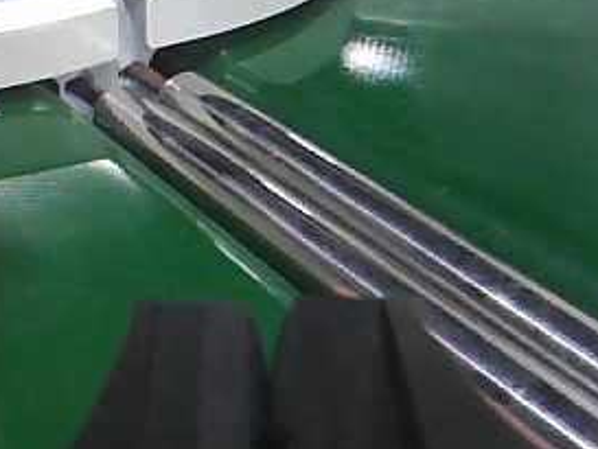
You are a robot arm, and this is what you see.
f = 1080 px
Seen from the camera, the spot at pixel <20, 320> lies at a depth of 40.1 cm.
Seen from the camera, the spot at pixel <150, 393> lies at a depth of 10.0 cm.
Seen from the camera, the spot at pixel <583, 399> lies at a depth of 37.8 cm.
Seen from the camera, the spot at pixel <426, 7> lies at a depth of 69.9 cm.
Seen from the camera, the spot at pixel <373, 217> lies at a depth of 47.2 cm.
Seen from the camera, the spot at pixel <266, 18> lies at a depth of 67.2 cm.
